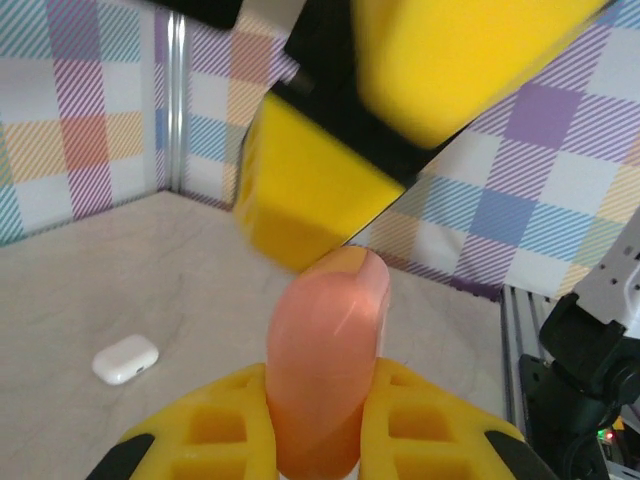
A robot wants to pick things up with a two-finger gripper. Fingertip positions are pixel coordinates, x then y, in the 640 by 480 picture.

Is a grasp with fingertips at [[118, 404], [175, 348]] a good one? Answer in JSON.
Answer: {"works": false, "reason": "slips"}

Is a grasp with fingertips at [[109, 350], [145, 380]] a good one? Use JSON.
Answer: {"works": true}

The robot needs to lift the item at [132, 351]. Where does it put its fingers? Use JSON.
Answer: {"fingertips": [[95, 394], [155, 340]]}

